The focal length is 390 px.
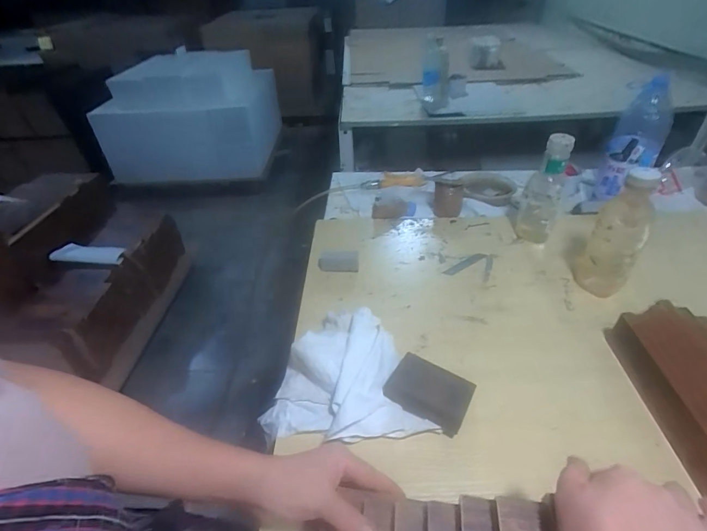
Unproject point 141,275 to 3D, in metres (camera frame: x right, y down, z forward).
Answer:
(-0.949, 0.045, 1.734)

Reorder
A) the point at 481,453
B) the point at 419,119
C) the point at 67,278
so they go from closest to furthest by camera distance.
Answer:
the point at 481,453, the point at 419,119, the point at 67,278

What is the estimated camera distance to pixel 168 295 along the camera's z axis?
181.2 centimetres

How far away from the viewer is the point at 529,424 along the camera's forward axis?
0.485 metres

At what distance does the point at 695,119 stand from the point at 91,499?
74.42 inches

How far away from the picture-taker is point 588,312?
2.038 ft

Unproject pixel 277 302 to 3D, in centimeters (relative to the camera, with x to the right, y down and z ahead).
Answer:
(-37.9, 18.6, 193.2)

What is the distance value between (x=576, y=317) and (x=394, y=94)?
1.161 meters

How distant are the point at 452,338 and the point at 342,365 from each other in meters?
0.189

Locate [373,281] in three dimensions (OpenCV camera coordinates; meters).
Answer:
(0.036, 0.029, 0.689)

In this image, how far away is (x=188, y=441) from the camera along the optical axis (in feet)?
1.125

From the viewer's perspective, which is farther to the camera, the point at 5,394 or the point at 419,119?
the point at 419,119

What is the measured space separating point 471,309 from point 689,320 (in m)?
0.278

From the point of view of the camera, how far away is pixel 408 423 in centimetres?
47.5

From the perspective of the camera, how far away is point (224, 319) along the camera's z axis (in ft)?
6.008

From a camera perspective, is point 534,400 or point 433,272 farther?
point 433,272

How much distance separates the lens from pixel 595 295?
0.647 m

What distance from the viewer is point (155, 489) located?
328mm

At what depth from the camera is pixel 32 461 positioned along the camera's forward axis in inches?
7.64

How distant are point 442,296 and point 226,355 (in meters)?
1.321

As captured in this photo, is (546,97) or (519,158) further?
(519,158)

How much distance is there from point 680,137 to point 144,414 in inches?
72.88

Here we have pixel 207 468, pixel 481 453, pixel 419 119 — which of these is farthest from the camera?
pixel 419 119
